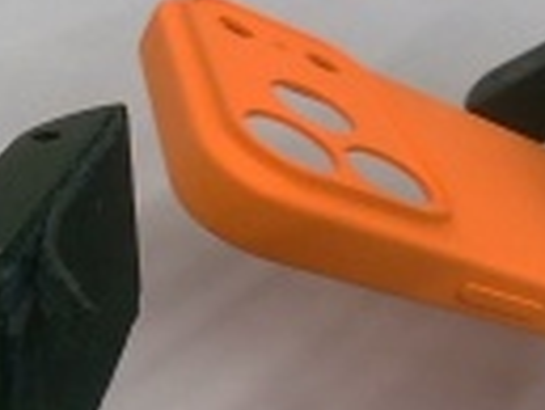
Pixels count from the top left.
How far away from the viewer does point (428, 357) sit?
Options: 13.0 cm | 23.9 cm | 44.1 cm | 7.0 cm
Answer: 23.9 cm
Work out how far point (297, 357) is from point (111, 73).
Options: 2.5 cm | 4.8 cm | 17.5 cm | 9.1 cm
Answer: 9.1 cm
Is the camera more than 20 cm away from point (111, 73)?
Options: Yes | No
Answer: Yes
